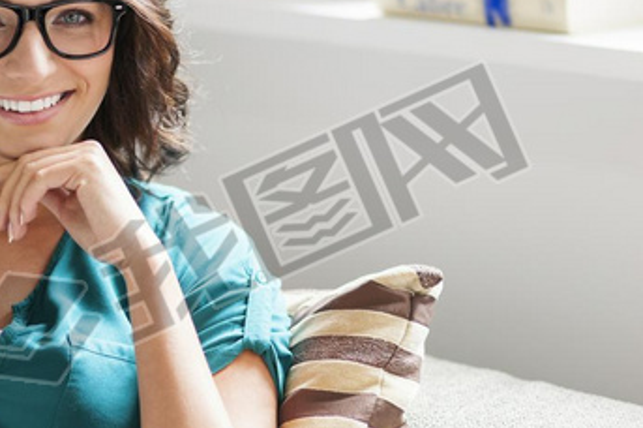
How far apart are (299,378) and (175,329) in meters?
0.19

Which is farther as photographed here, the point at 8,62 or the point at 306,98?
the point at 306,98

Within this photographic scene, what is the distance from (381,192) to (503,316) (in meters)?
0.23

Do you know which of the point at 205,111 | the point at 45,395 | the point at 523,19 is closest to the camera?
the point at 45,395

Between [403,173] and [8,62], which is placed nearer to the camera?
[8,62]

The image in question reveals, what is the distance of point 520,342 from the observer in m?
2.17

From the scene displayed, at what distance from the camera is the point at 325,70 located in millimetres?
2317

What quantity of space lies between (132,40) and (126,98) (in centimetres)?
7

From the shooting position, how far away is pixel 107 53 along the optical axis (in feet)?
5.45

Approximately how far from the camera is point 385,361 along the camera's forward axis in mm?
1725

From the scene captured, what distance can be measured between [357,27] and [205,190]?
41 cm

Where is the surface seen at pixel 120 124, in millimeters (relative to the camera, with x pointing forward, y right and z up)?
(1811, -220, 98)

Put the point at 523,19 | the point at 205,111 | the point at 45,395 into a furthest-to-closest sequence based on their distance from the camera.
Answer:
the point at 205,111, the point at 523,19, the point at 45,395

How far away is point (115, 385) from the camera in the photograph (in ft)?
5.37

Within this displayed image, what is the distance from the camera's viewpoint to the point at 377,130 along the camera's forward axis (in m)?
2.24

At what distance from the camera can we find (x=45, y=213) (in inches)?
68.6

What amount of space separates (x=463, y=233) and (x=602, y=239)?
21 centimetres

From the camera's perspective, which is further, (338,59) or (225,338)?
(338,59)

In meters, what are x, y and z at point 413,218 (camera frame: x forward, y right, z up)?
(2.24, 0.12, -0.01)

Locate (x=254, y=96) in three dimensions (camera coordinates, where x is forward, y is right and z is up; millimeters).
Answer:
(2410, -98, 170)

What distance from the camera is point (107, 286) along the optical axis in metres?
1.69

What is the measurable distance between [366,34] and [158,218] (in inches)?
21.4

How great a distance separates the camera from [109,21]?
5.45ft
